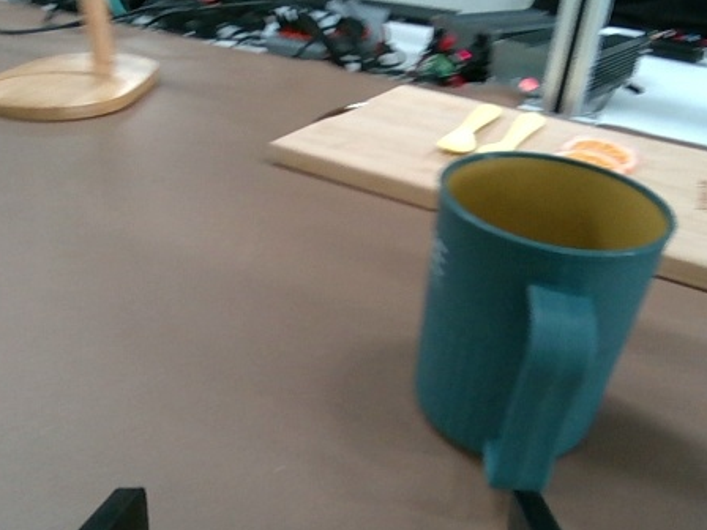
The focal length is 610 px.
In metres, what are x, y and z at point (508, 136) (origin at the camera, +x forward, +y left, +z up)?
(0.512, -0.130, 0.107)

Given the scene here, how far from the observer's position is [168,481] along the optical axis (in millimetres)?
213

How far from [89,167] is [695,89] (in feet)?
2.716

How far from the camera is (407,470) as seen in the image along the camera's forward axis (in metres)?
0.225

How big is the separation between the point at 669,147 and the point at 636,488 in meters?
0.405

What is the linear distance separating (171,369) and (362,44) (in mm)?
691

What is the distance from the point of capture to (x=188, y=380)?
259mm

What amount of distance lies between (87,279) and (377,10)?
70.8 cm

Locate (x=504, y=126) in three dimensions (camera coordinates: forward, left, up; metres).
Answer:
(0.544, -0.133, 0.122)

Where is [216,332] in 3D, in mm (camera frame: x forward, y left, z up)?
(290, 65, -32)

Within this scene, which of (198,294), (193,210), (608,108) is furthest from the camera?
(608,108)

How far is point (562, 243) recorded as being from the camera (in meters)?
0.253

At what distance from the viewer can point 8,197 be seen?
1.305 ft

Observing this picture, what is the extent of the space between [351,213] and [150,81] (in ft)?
1.122

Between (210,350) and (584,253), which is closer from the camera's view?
(584,253)

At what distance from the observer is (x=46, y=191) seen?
41.1 centimetres

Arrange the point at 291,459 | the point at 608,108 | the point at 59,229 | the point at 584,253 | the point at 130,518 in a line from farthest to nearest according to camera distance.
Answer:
the point at 608,108
the point at 59,229
the point at 291,459
the point at 584,253
the point at 130,518

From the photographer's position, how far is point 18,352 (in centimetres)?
26.7

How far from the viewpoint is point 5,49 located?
73.9 cm

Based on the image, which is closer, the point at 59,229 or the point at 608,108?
the point at 59,229

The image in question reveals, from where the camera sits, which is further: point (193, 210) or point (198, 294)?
point (193, 210)

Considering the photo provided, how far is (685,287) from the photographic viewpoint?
357 millimetres

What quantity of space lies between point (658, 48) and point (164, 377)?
3.786ft
